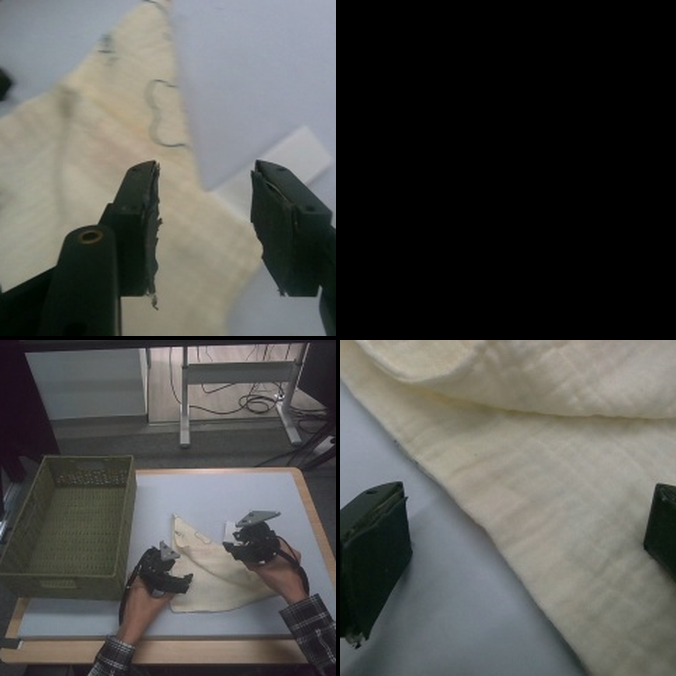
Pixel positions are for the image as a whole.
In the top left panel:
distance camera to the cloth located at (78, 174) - 188 millimeters
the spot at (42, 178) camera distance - 186 millimeters
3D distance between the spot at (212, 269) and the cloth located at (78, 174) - 96 millimeters
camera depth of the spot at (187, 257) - 166 millimeters
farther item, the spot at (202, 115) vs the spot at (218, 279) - the spot at (202, 115)
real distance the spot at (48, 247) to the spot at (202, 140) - 112 millimeters
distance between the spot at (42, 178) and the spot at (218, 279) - 118 millimeters
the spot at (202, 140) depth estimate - 202 millimeters
